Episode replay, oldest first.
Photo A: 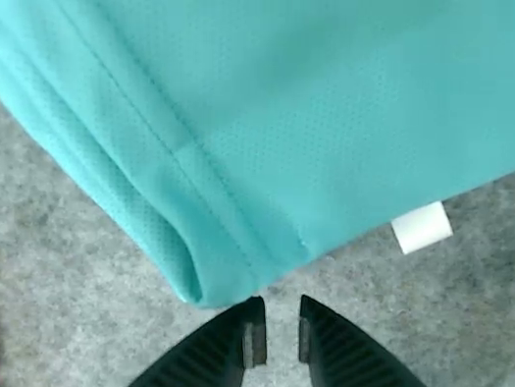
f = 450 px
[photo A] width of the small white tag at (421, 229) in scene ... 0.6 inches
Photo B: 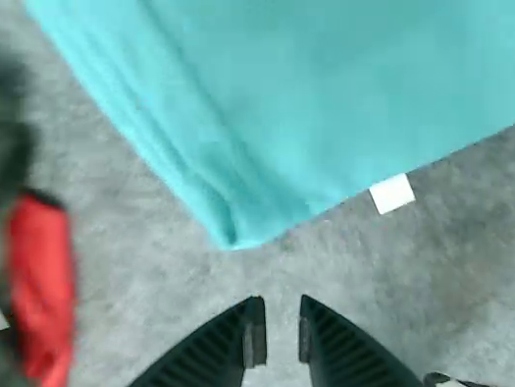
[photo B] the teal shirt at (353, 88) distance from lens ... 6.1 inches
